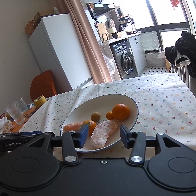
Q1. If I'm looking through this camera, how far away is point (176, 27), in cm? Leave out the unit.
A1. 159.1

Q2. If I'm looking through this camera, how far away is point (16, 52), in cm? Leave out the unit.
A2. 107.5

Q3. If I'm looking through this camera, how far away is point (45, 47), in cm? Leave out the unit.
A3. 101.4

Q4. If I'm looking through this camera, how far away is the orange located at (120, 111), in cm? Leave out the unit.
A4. 25.7

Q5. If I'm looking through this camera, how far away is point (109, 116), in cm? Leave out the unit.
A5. 28.0

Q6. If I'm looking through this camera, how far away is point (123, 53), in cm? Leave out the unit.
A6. 175.4

